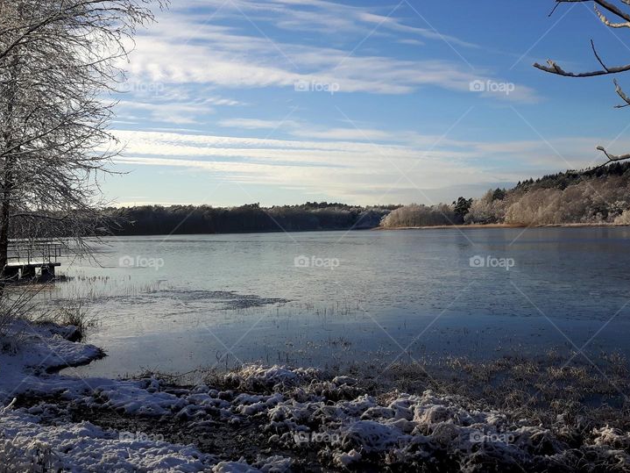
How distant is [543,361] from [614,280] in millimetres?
14824

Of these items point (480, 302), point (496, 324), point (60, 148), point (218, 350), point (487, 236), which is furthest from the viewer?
point (487, 236)

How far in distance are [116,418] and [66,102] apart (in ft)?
22.5

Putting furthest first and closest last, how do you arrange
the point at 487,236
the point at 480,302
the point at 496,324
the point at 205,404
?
the point at 487,236, the point at 480,302, the point at 496,324, the point at 205,404

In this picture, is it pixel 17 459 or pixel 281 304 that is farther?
pixel 281 304

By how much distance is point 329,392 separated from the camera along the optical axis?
30.9ft

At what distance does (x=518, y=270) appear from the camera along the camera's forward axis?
30.0m

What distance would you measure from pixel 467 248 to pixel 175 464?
154ft

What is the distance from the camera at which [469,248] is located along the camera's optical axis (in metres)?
50.4

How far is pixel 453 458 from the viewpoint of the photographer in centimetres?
703

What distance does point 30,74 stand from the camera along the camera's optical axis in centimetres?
1085

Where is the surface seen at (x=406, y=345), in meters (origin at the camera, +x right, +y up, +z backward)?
(2.25, -2.69, -13.79)

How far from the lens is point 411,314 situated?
18.1 metres

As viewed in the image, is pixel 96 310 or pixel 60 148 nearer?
pixel 60 148

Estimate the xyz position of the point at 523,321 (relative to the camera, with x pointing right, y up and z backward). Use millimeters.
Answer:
(6158, -2514, -16568)

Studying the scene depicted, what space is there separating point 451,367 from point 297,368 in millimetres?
3247

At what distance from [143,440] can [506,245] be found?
51.3 m

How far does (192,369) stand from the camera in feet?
39.2

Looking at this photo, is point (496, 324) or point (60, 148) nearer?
point (60, 148)

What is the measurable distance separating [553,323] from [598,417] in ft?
26.9

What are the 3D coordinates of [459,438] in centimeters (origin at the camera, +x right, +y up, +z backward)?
(187, -260, -722)

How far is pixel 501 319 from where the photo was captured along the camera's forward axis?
16976mm

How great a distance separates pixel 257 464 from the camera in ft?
22.2
